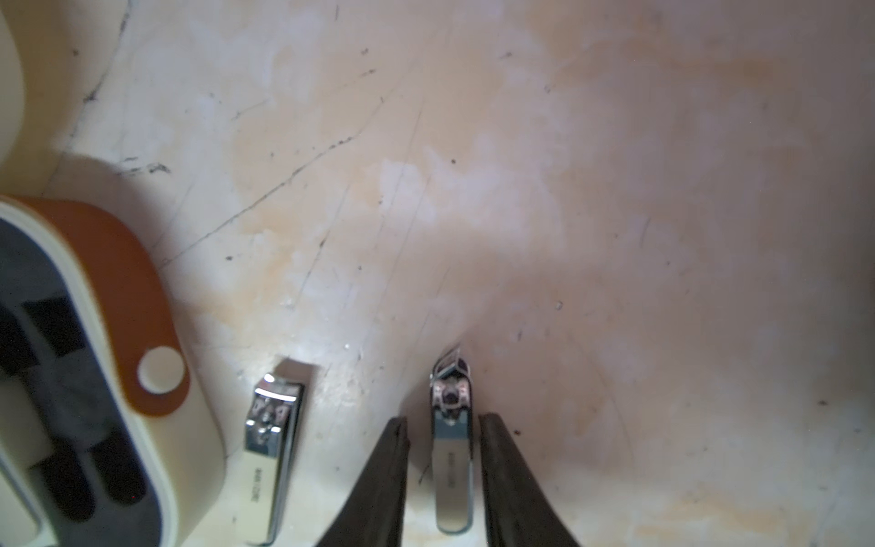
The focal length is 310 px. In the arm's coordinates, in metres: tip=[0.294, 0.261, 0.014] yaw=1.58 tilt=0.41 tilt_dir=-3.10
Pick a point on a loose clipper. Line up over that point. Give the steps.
Loose clipper: at (451, 467)
Where the gripper would land: (439, 445)
Gap right in the image ≈ 0.004 m
Gap up in the image ≈ -0.004 m
Image right, in the arm's axes = (cos(yaw), sin(yaw)) = (cos(1.58), sin(1.58)) = (-0.009, 1.000)
Image up, in the arm's axes = (-sin(yaw), cos(yaw)) = (-1.000, -0.009)
Move = gap right × image right + gap up × image up = 0.004 × (-0.009, 1.000) + (-0.004) × (-1.000, -0.009) = (0.004, 0.004) m
New position = tip + move = (0.294, 0.261) + (0.004, 0.004) = (0.298, 0.265) m
Length of the move = √(0.004² + 0.004²) = 0.006 m
Lined up already (within 0.02 m)? 0.006 < 0.02, so yes
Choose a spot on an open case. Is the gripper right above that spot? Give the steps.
Open case: at (199, 454)
Where the gripper would land: (439, 445)
Gap right in the image ≈ -0.071 m
Gap up in the image ≈ 0.000 m
Image right, in the arm's axes = (cos(yaw), sin(yaw)) = (cos(1.58), sin(1.58)) = (-0.009, 1.000)
Image up, in the arm's axes = (-sin(yaw), cos(yaw)) = (-1.000, -0.009)
Move = gap right × image right + gap up × image up = -0.071 × (-0.009, 1.000) + 0.000 × (-1.000, -0.009) = (0.001, -0.071) m
New position = tip + move = (0.294, 0.261) + (0.001, -0.071) = (0.295, 0.190) m
Length of the move = √(0.001² + (-0.071)²) = 0.071 m
Lined up (within 0.02 m)? 0.071 ≥ 0.02, so no
